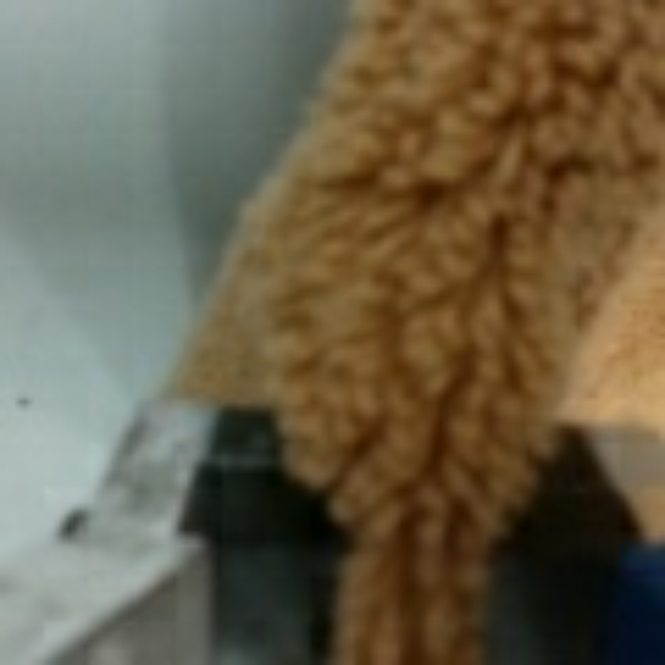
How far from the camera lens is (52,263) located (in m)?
0.159

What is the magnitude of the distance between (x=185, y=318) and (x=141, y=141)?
3.7cm

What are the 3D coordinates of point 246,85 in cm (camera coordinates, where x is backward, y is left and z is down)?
(-14.3, 1.9, -4.6)

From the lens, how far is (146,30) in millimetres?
137

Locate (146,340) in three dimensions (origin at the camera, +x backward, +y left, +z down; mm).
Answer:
(-170, 43, -4)

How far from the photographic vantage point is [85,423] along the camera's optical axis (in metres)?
0.181

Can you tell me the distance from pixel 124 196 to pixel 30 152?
0.017 m

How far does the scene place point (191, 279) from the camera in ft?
0.531

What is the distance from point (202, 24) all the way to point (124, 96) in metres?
0.018

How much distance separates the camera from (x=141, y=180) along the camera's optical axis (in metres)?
0.150

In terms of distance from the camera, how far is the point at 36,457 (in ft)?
0.603

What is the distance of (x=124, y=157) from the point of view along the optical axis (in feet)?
0.483

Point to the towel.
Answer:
(418, 362)

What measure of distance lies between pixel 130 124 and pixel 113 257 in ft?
0.087

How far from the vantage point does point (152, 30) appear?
13.7 cm

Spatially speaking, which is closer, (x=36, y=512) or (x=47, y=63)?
(x=47, y=63)
